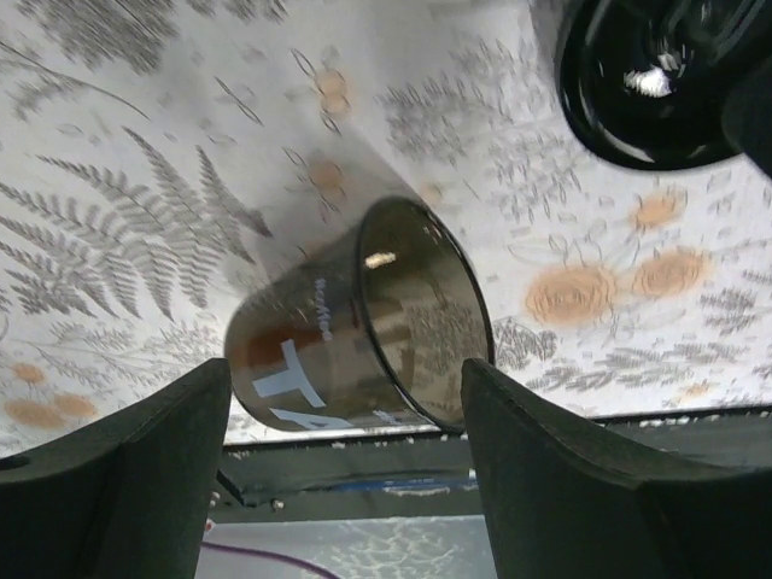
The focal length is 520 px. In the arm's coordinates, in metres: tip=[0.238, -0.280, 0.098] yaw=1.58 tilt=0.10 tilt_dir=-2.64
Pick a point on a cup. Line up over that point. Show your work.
Cup: at (351, 340)
Where the gripper would land: (351, 317)
Offset right in the image ~ 0.000 m
Offset up in the image ~ -0.007 m
Image right, in the arm's axes = (cos(yaw), sin(yaw)) = (cos(1.58), sin(1.58)) = (-0.009, 1.000)
Image up, in the arm's axes = (-sin(yaw), cos(yaw)) = (-1.000, -0.009)
Move = offset right * image right + offset up * image up = 0.000 * (-0.009, 1.000) + (-0.007) * (-1.000, -0.009) = (0.007, 0.000) m
New position = tip + move = (0.238, -0.280) + (0.007, 0.000) = (0.245, -0.280) m
Distance to move = sqrt(0.007**2 + 0.000**2) = 0.007 m
Lined up already (within 0.02 m)? 0.007 < 0.02, so yes
